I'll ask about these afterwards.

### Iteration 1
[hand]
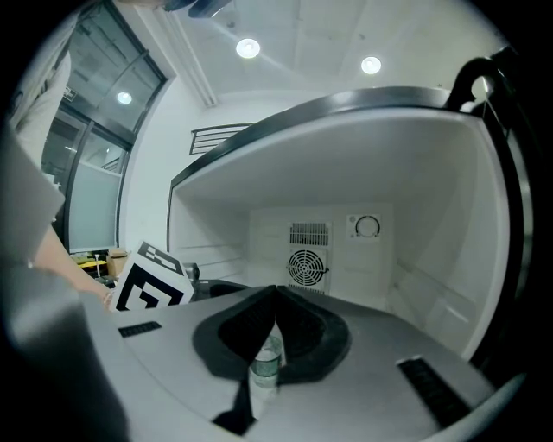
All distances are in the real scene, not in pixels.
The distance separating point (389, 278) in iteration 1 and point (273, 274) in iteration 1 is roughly 25.9 cm.

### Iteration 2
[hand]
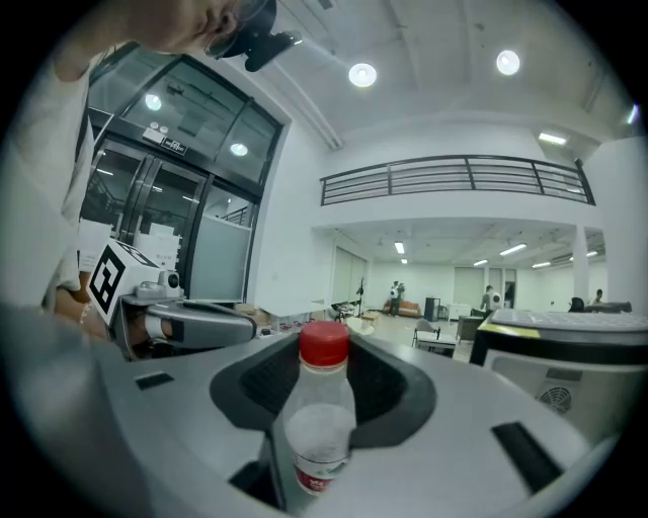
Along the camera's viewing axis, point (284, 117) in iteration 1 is 8.1 cm out.
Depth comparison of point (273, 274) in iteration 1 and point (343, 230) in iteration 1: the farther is point (273, 274) in iteration 1.

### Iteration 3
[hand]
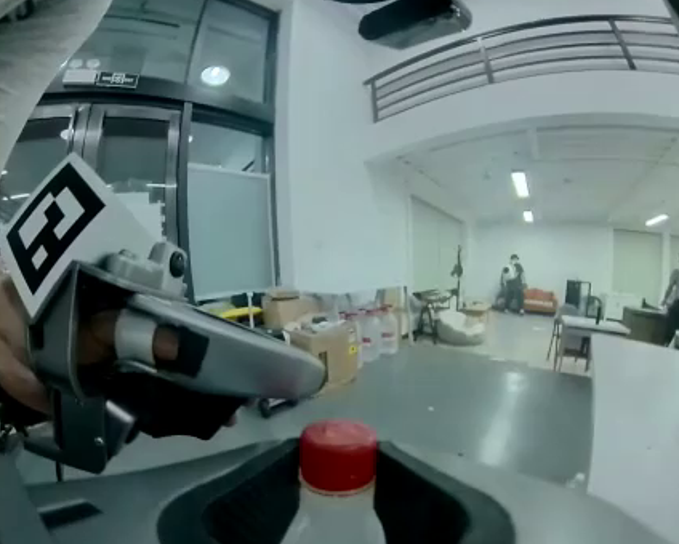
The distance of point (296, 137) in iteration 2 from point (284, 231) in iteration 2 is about 213.8 cm.
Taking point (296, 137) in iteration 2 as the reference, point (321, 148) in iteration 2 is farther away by 76.8 cm.
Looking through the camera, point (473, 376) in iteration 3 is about 180.9 cm away.
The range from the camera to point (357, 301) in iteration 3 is 250.3 cm.
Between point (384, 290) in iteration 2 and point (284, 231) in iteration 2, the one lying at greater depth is point (384, 290) in iteration 2.
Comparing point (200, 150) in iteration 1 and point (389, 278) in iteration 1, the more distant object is point (200, 150) in iteration 1.
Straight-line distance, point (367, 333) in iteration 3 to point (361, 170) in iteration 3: 212.2 cm.
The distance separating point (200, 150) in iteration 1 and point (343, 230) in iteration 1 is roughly 368.0 cm.
